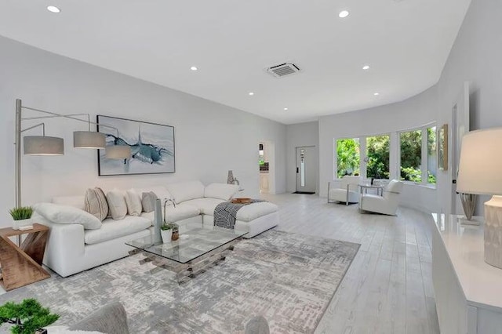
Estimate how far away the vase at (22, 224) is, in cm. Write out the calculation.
Edge pixels: (12, 226), (32, 223)
True size ≈ 22.6 cm
Size in pixels = √((32 − 12)² + (226 − 223)²) = 20 px
Focal length ≈ 230 px
Distance from the camera = focal length × true size ÷ size in pixels = 230 × 22.6 ÷ 20 = 259.9 cm
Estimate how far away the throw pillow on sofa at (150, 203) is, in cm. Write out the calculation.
Edge pixels: (149, 191), (149, 212)
True size ≈ 34.3 cm
Size in pixels = 212 − 191 = 21 px
Distance from the camera = focal length × true size ÷ size in pixels = 230 × 34.3 ÷ 21 = 375.7 cm
